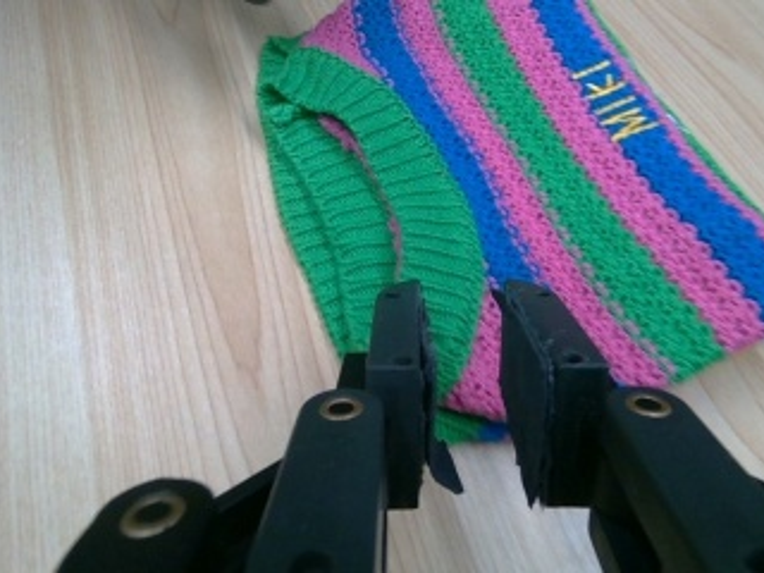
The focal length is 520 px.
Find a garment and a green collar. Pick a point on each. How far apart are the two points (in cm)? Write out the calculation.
Garment: pixel (583, 180), depth ≈ 15.5 cm
Green collar: pixel (368, 204), depth ≈ 15.8 cm
Gap in the image plane ≈ 6.5 cm
Depth gap = 15.8 - 15.5 = 0.3 cm
Distance = √(gap in the image plane² + depth gap²) = √(6.5² + 0.3²) = 6.5 cm
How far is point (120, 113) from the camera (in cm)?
17.1
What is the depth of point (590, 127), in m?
0.162
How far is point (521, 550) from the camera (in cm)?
12.6
